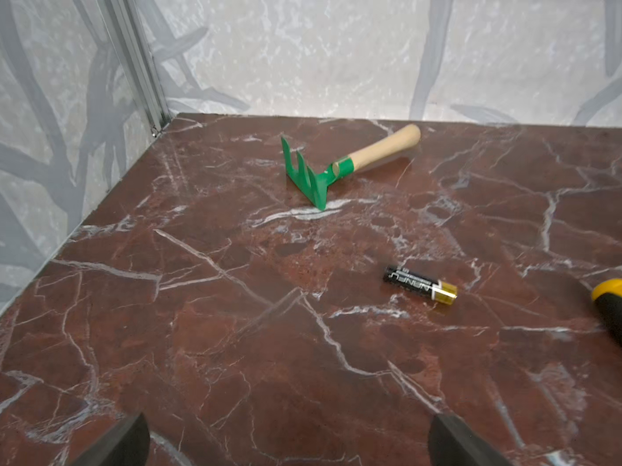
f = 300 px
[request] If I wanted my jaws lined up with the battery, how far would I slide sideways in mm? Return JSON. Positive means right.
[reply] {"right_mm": 96}
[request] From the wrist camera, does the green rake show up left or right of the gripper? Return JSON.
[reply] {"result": "right"}
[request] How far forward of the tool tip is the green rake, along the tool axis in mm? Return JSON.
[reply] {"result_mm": 249}
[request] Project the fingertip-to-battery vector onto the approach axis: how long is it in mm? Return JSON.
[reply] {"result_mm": 122}
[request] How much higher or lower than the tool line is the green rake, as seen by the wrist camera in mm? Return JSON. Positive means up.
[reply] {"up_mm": 32}
